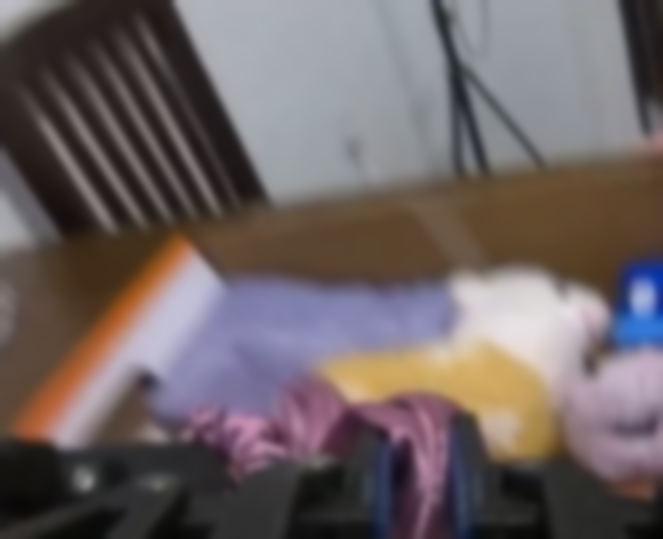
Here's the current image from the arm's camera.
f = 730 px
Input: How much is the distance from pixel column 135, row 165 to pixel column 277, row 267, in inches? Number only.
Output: 24
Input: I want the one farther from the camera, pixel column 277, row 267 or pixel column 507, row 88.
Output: pixel column 507, row 88
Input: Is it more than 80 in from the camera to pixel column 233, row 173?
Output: No
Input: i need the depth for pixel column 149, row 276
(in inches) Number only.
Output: 14
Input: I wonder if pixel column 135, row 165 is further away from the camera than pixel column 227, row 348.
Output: Yes
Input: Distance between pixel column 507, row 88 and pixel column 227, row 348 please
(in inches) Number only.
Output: 63
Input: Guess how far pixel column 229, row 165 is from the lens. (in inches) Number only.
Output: 43
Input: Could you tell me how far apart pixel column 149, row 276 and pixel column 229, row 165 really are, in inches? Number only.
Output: 29
